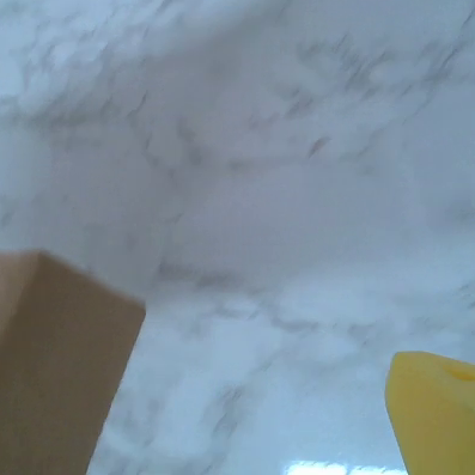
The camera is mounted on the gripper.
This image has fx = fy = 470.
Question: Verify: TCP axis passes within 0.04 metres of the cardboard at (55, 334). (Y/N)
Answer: N.

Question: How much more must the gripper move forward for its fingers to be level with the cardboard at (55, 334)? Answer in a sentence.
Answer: Along where the gripper points, the separation between its tips and the cardboard at (55, 334) is 4.4 centimetres.

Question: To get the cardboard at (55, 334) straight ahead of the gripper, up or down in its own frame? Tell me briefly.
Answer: Go down.

